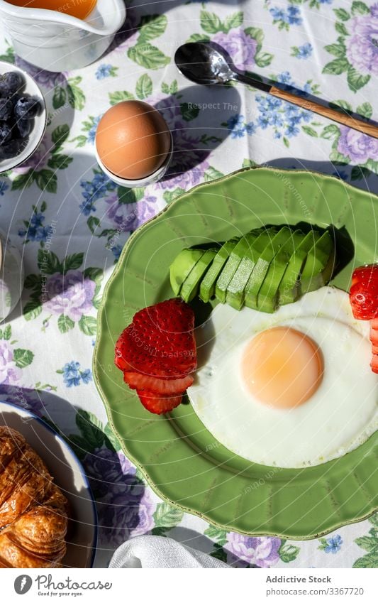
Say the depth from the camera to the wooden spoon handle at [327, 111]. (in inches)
21.9 inches

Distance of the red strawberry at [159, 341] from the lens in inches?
20.6 inches

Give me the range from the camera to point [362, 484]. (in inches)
20.8 inches

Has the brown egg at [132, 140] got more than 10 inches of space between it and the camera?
Yes

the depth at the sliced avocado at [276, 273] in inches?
20.3 inches

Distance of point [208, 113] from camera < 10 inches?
No

